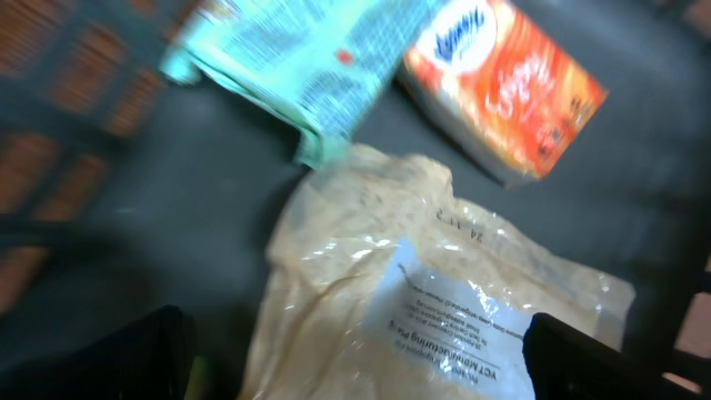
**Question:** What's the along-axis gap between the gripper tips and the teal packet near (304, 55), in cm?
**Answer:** 7.3 centimetres.

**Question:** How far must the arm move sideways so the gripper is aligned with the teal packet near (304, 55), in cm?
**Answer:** 1.9 centimetres left.

